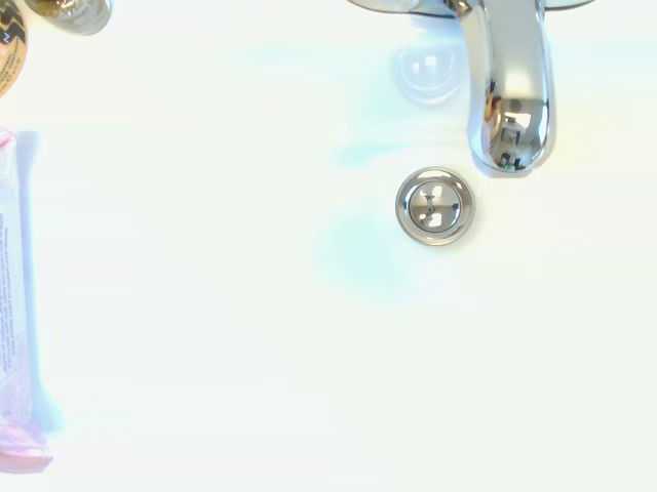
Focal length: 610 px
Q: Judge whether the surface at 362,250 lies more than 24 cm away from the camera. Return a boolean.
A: True
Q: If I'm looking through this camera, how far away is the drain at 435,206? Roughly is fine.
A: About 49 cm
